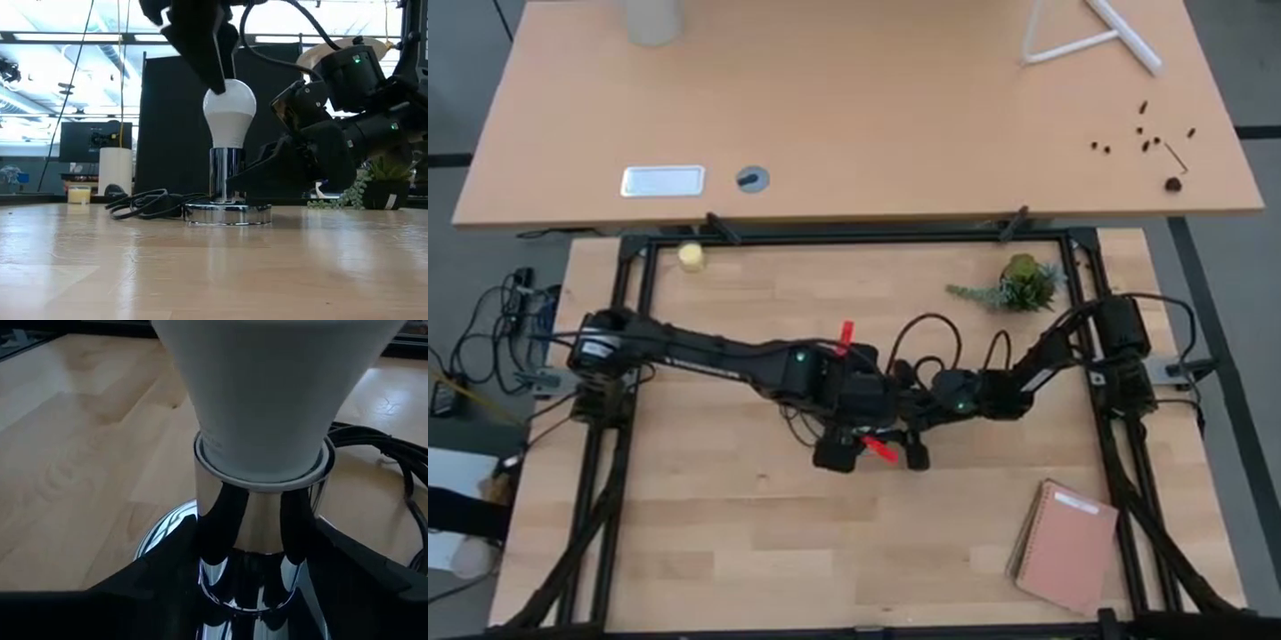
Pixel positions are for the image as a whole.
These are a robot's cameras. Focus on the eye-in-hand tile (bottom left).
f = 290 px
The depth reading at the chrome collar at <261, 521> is 7.9 centimetres.
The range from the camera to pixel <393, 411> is 29.3 centimetres.
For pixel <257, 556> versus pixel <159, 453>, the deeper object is pixel <159, 453>.
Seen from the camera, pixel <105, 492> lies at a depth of 18.0 centimetres.
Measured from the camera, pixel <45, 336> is 54.6 centimetres away.
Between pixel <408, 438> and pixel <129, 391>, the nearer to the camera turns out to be pixel <408, 438>.
